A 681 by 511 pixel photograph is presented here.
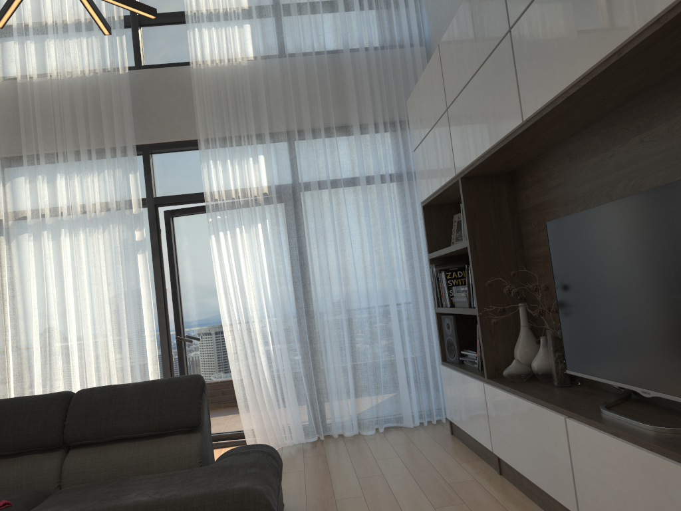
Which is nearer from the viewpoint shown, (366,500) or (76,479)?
(76,479)

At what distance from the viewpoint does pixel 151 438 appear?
2.85m

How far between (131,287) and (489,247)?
2.69 metres

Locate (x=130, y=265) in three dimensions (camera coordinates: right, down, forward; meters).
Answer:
(-1.60, 0.08, 4.48)

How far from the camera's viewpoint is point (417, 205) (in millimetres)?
4713

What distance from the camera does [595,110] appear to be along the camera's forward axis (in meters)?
2.26

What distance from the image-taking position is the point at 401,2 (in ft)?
15.9

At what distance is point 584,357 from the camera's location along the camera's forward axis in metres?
2.50

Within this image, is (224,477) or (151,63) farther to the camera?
(151,63)

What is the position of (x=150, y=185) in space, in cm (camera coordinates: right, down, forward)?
(-154, -57, 479)

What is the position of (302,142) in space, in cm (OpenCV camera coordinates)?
(-30, -91, 477)

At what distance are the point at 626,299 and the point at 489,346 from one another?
1.23 metres

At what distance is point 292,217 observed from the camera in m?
4.62

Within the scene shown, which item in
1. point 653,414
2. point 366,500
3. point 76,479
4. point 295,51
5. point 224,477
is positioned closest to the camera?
point 653,414

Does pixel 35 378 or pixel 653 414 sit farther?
pixel 35 378

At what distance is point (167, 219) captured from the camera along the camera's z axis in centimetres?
499

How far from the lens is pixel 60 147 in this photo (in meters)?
4.53

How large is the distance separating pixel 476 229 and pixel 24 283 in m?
3.42

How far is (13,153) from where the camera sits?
463 centimetres

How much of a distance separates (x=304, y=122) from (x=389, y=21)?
1151 mm

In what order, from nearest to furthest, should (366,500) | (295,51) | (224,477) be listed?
(224,477) < (366,500) < (295,51)

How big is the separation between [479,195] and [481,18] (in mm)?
1001

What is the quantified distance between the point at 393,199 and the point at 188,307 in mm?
1939
